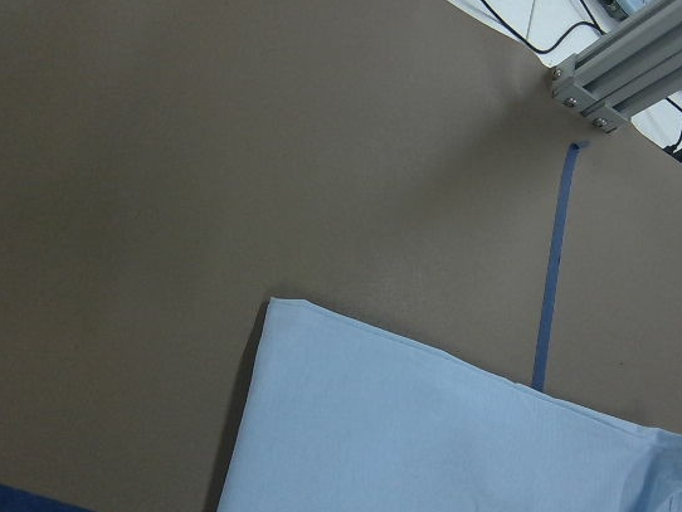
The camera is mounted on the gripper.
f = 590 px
how far away is the spot at (428, 495) from the camera in this shot
0.324 metres.
What's the camera depth reading for the spot at (409, 235)?
0.368 metres.
Estimate how far from the lens the spot at (458, 337) is.
0.363 metres.
